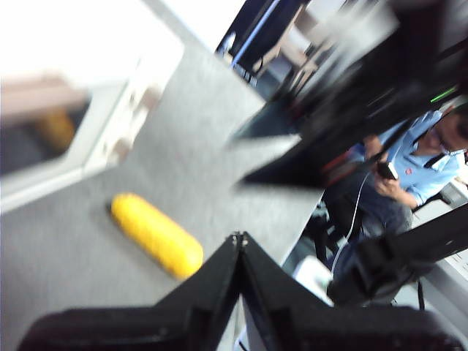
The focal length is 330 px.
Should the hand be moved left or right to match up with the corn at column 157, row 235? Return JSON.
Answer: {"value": "left"}
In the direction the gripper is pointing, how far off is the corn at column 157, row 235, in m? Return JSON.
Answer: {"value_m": 0.244}
